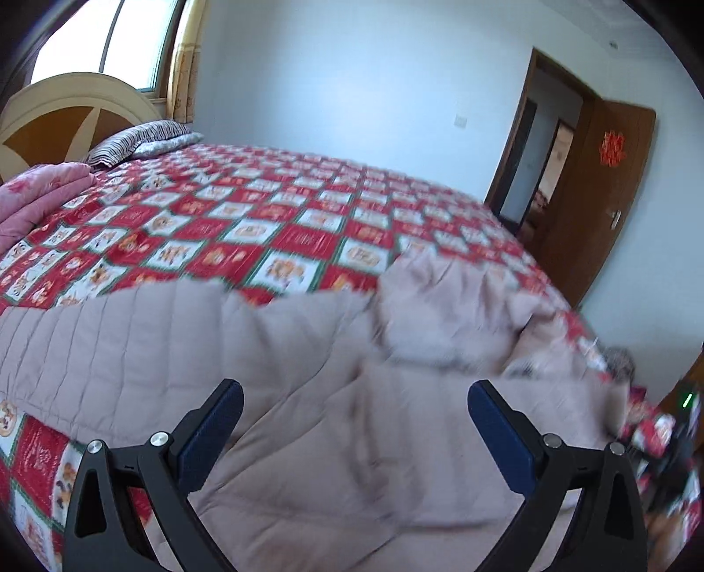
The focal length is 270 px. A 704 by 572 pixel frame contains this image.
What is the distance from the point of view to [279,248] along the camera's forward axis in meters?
0.380

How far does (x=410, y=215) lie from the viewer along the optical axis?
0.650 metres

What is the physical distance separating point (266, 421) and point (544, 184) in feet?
14.710

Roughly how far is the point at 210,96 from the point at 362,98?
124.6 centimetres

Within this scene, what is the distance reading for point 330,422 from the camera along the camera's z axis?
0.183m

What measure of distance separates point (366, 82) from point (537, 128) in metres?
2.802

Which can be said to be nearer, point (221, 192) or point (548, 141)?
point (221, 192)

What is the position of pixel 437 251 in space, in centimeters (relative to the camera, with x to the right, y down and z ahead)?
(15.9, -10.1, 50.8)

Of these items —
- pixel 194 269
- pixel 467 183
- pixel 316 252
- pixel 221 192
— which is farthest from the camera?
pixel 467 183

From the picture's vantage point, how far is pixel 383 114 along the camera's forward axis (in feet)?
5.408

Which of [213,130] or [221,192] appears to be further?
[213,130]

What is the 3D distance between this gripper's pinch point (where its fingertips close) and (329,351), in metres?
0.108

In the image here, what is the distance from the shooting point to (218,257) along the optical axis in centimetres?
34.0

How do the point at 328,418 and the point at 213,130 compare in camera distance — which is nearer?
the point at 328,418

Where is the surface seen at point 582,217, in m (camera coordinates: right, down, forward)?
(1.884, -0.715, 1.583)

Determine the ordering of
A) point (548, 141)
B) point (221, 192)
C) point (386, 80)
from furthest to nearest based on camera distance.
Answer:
point (548, 141)
point (386, 80)
point (221, 192)

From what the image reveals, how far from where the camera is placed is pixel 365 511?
0.433 feet

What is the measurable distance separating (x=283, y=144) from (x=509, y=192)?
3.156m

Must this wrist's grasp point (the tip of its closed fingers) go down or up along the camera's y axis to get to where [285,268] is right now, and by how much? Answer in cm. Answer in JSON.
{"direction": "up", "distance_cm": 8.0}

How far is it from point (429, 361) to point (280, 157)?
3.341ft

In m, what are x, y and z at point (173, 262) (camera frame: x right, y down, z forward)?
(-0.254, -0.057, 0.314)

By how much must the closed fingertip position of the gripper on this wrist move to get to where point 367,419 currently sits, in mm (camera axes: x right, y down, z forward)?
(9, 53, 62)

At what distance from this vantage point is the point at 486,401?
90 millimetres

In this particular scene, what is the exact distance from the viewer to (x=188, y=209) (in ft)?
1.463

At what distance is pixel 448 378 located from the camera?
9.52 inches

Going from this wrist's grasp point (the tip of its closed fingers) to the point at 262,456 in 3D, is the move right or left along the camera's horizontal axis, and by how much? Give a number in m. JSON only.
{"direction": "left", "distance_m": 0.060}

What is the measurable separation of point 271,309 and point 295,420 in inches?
4.49
